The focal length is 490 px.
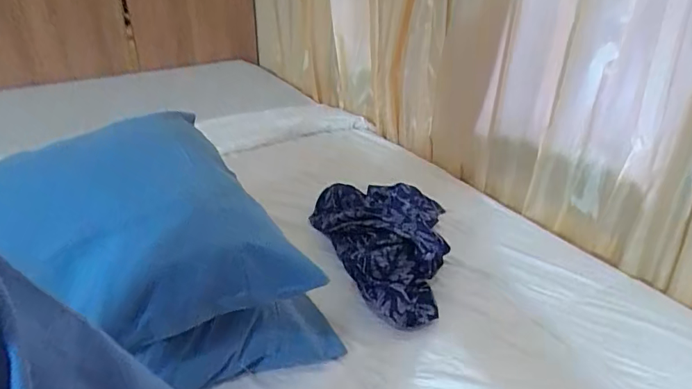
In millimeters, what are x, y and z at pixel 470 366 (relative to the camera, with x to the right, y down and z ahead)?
(181, 249, 709)

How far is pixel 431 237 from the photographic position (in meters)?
0.810

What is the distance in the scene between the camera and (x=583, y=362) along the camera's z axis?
2.360 feet

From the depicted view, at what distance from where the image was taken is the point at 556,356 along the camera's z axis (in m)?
0.732

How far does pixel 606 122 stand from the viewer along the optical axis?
0.970 meters

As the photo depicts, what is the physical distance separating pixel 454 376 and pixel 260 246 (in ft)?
1.118

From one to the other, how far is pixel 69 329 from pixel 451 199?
0.968 m

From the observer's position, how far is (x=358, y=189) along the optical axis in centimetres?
100.9

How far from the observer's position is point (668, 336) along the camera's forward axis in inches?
29.50

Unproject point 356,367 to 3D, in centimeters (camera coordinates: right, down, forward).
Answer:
(1.5, 24.6, 69.4)

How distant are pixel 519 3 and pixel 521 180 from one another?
0.516m

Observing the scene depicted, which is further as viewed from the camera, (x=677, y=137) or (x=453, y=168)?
(x=453, y=168)

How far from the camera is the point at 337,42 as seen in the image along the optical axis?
1322 millimetres

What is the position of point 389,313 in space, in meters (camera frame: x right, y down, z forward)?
(0.069, 0.188, 0.774)

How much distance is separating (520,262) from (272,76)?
1.354 meters

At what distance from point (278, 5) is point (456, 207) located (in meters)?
1.041

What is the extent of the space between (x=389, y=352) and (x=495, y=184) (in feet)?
2.321

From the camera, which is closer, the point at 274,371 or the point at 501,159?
the point at 274,371

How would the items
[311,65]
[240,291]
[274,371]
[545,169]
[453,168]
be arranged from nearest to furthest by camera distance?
[240,291]
[274,371]
[545,169]
[453,168]
[311,65]

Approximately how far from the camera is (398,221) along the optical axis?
0.835 metres

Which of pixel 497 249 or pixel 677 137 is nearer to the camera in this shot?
pixel 677 137

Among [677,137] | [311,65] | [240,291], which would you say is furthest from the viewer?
[311,65]

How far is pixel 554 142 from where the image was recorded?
39.63 inches
